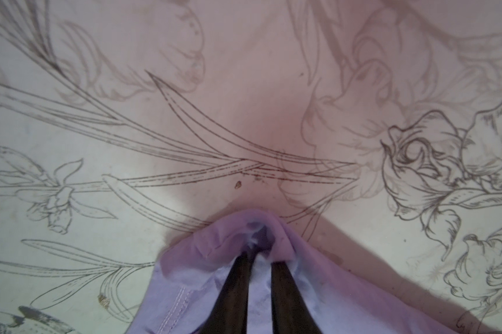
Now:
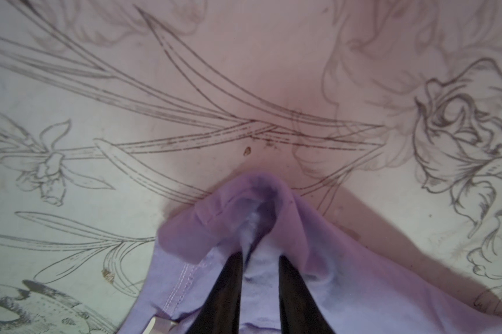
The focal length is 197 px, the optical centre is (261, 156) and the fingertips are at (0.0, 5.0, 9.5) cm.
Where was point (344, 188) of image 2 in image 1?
[325, 217]
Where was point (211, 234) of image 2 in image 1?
[209, 263]
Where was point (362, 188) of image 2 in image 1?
[341, 216]
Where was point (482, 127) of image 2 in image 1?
[440, 164]
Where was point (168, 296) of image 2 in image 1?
[162, 321]
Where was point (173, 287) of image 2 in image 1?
[168, 311]
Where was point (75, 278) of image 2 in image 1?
[71, 304]
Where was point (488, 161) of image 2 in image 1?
[450, 192]
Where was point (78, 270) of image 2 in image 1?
[75, 296]
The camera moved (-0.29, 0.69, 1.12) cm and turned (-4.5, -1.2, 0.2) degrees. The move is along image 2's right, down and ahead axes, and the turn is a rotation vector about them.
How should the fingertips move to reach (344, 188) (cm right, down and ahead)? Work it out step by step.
Same point in image 1: (325, 217)
Lens distortion: small
With the camera's turn undone = (325, 217) rotated by (4.5, 1.2, -0.2) degrees = (328, 201)
Shift in x = 328 - 344 = -16 px
Pixels from centre = 328 - 261 = 67 px
Depth = (focal length * move right - pixels from centre * move ahead) / shift = (197 * (-0.29) - 67 * 1.12) / (-16) = (-57.13 - 75.04) / (-16) = -132.17 / (-16) = 8.3 cm
Right of the camera = (x - centre x) * depth / focal length = (344 - 261) * 8.3 / 197 = 3.5 cm
Down from the camera = (y - centre y) * depth / focal length = (188 - 156) * 8.3 / 197 = 1.3 cm
Offset = (right, down, depth) - fingertips = (3.5, 1.3, 8.3) - (0.0, 5.0, 9.5) = (3.5, -3.7, -1.2) cm
Between the fingers? no
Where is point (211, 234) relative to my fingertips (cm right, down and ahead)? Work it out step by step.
Same point in image 1: (209, 263)
Lens distortion: small
With the camera's turn undone = (209, 263) rotated by (4.5, 1.2, -0.2) degrees = (216, 243)
Shift in y = 243 - 234 = 9 px, too small to triangulate
Estimated depth ≈ 8.6 cm
Right of the camera ≈ -2.2 cm
Down from the camera ≈ 3.2 cm
Offset = (right, down, depth) - fingertips = (-2.2, 3.2, 8.6) - (0.0, 5.0, 9.5) = (-2.2, -1.8, -0.9) cm
Between the fingers? no
